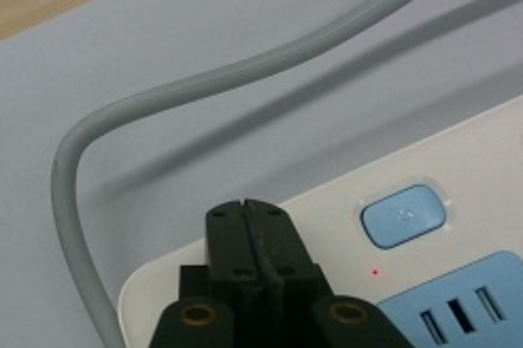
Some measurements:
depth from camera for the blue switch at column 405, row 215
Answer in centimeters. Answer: 10.8 cm
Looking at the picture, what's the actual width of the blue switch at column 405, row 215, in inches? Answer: 0.5 in
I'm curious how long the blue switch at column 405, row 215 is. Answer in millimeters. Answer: 19 mm
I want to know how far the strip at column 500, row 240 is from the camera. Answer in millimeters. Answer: 101 mm
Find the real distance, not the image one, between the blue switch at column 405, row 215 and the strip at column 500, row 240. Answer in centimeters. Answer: 2.0 cm
